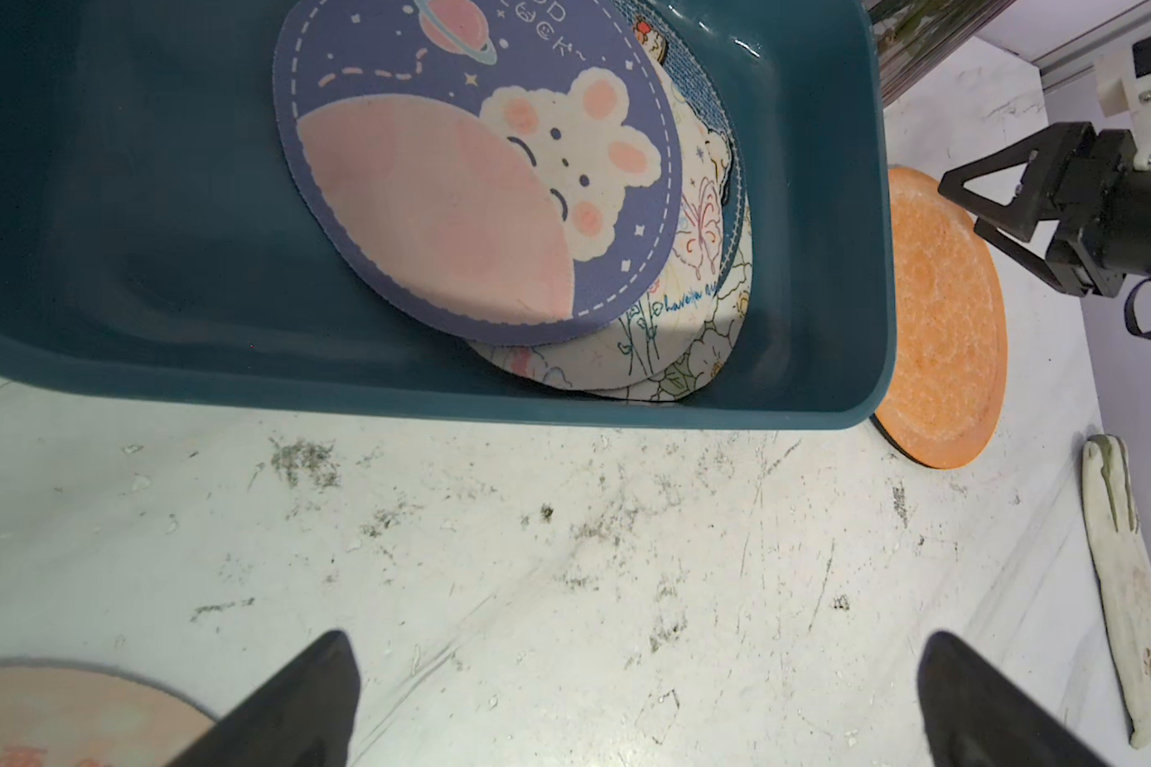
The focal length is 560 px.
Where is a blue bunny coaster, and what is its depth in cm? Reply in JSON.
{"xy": [465, 132], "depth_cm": 22.9}
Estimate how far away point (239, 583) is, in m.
0.192
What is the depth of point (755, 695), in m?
0.296
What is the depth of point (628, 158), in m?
0.268
